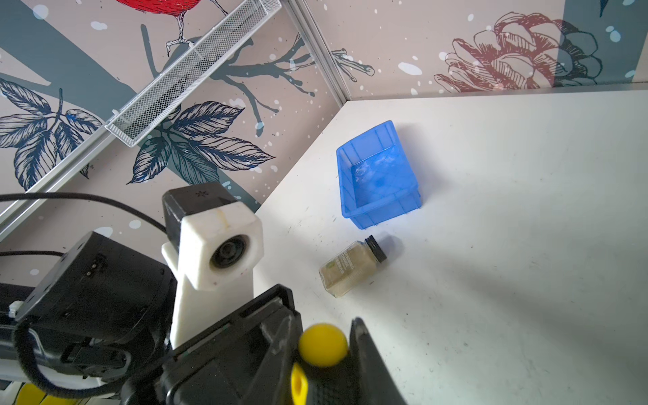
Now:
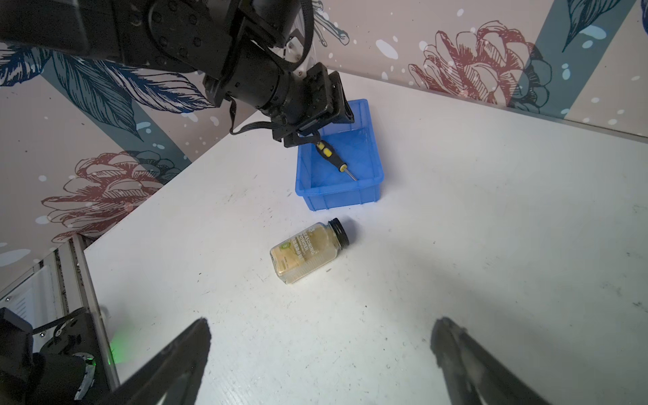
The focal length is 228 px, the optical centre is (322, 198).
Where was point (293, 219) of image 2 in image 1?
[339, 240]
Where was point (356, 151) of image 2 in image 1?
[392, 167]
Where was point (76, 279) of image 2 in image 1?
hidden
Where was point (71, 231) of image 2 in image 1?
hidden
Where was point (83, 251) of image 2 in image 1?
hidden
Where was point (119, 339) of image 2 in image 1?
hidden
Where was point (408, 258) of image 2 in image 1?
[445, 264]
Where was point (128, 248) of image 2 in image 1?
hidden
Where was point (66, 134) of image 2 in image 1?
hidden
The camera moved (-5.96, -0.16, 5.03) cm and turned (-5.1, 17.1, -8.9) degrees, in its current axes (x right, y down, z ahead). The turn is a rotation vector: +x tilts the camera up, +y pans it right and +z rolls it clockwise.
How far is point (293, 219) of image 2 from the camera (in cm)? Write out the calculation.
Same point in image 1: (339, 240)
Lens distortion: small
With the camera's turn undone = (339, 240) rotated by (5.1, -17.1, 8.9) degrees = (265, 217)
Parallax in x = 265 − 293 = -28 px
Pixels from centre = 265 − 322 = -57 px
Depth = (focal length × move right − pixels from centre × move ahead) ÷ parallax = (228 × (-5.96) − (-57) × 5.03) ÷ (-28) = (-1358.88 − (-286.71)) ÷ (-28) = -1072.17 ÷ (-28) = 38.3 cm
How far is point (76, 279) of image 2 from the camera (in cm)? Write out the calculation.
Same point in image 1: hidden, so can't triangulate
Depth ≈ 42.2 cm
